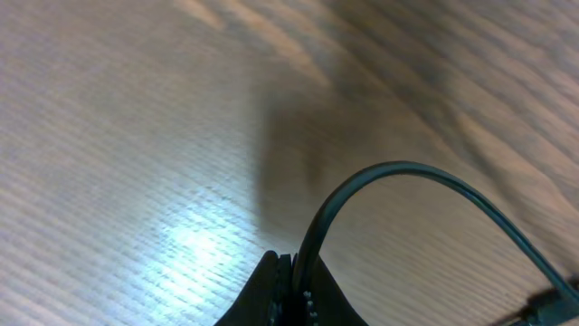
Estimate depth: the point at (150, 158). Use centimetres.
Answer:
Estimated at 14.7 centimetres.
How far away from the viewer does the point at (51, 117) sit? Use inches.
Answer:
The camera is 5.7 inches from the point at (51, 117).
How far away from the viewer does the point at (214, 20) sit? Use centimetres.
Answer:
Estimated at 14.4 centimetres.
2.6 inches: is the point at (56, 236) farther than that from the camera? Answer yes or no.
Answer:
yes
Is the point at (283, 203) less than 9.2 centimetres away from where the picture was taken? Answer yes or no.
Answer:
no
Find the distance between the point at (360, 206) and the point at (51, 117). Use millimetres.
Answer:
About 162 millimetres.
